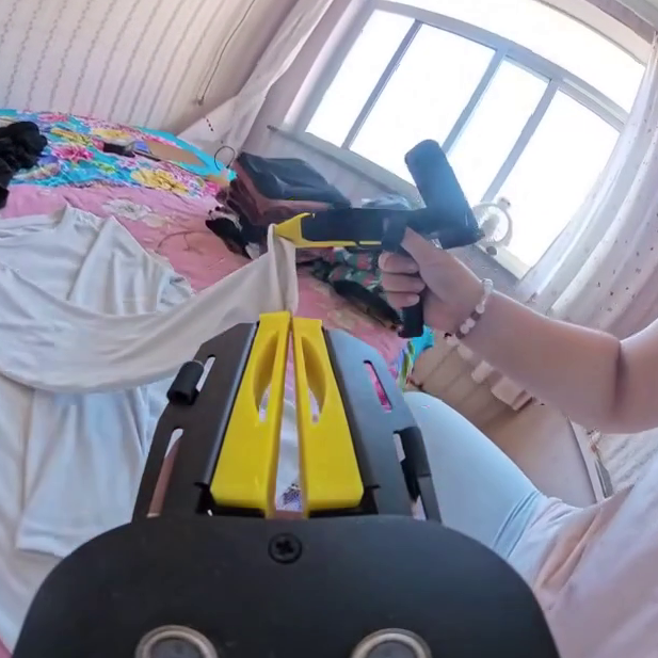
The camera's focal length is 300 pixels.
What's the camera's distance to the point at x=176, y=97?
146.6 centimeters
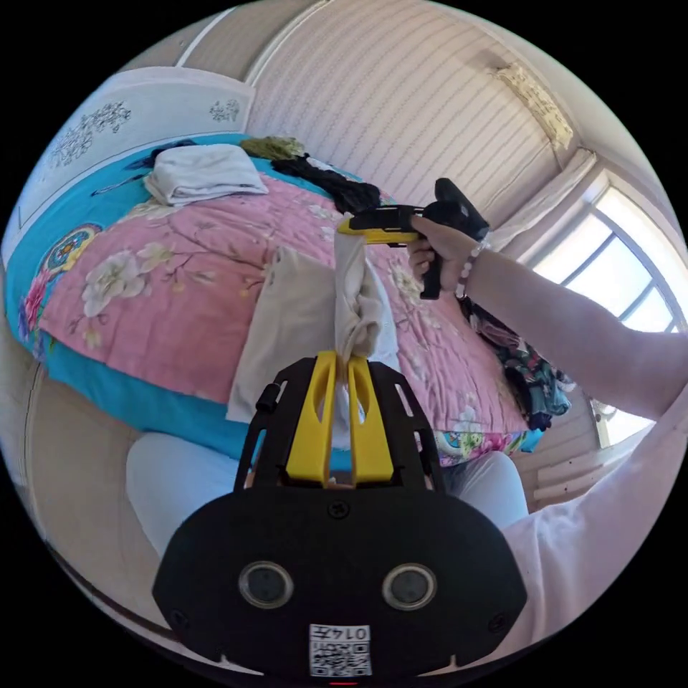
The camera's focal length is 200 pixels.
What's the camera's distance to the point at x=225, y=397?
20.9 centimeters
